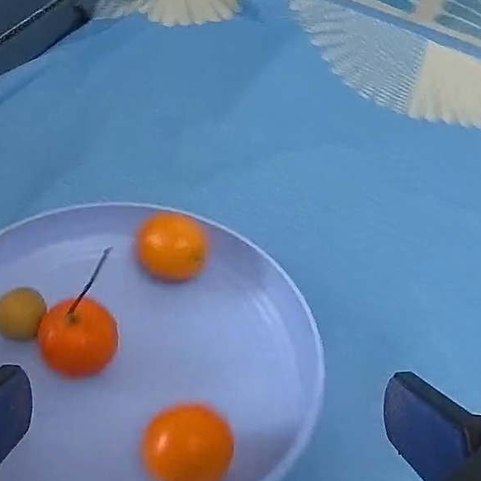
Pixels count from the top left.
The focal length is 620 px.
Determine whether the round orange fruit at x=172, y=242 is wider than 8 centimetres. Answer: No
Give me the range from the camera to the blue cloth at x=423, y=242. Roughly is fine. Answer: About 36 centimetres.
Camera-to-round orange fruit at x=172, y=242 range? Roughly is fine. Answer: That's 31 centimetres.
